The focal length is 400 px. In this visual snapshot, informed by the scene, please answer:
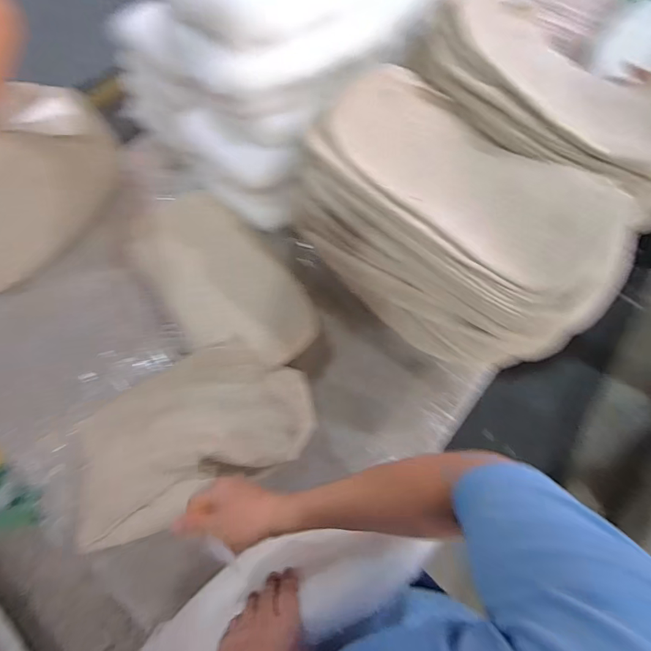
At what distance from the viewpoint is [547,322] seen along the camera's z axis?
532 mm

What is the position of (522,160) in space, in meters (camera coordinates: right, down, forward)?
(0.322, -0.270, 0.654)

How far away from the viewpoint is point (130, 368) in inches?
31.02

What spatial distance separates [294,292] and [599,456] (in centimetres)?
123.9

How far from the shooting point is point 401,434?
0.720 metres

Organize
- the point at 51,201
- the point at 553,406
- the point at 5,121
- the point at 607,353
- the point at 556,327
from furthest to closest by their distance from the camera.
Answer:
the point at 607,353 → the point at 553,406 → the point at 51,201 → the point at 5,121 → the point at 556,327

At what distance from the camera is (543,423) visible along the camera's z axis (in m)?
1.426

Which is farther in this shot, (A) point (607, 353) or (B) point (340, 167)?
(A) point (607, 353)

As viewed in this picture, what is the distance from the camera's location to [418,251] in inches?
22.19

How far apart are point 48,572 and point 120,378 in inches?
39.53

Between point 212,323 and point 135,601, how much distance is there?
0.436m

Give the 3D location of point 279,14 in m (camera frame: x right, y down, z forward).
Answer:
(-0.071, -0.478, 0.613)

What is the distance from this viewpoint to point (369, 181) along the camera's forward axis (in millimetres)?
565

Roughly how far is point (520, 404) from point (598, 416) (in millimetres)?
237

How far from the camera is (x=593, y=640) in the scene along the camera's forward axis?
7.75 inches

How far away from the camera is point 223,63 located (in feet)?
1.910

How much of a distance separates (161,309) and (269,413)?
13.81 inches

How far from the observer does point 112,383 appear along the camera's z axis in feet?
2.530

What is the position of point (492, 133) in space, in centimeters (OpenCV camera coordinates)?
(28.0, -32.2, 67.0)

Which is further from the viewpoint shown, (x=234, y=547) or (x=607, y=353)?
(x=607, y=353)

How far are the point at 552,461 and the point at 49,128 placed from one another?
67.92 inches

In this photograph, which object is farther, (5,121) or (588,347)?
(588,347)

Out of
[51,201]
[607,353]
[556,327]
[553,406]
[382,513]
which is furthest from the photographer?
[607,353]
